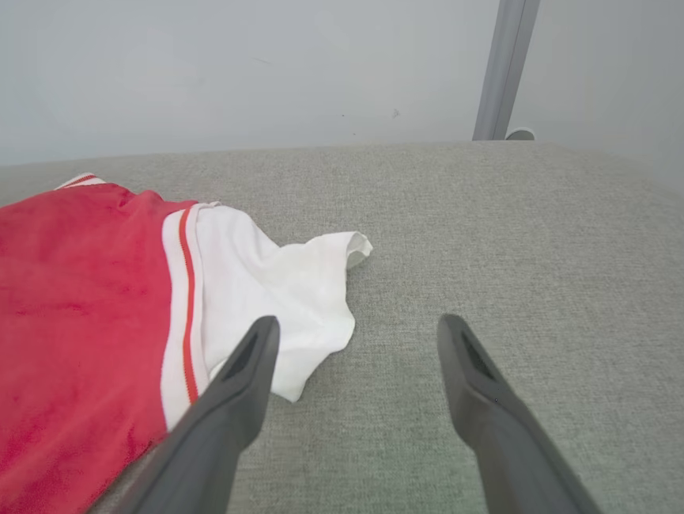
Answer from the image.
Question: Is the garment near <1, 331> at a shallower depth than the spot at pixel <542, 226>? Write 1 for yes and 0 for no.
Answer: 1

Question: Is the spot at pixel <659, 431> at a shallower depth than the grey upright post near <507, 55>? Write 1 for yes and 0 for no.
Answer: 1

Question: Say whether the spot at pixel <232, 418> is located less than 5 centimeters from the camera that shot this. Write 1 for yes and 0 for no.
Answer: 0

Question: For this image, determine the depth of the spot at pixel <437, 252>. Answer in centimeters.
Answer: 23.7 centimeters

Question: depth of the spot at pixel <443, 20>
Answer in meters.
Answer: 0.409 meters

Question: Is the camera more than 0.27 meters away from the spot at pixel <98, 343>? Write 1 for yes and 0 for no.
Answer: 0

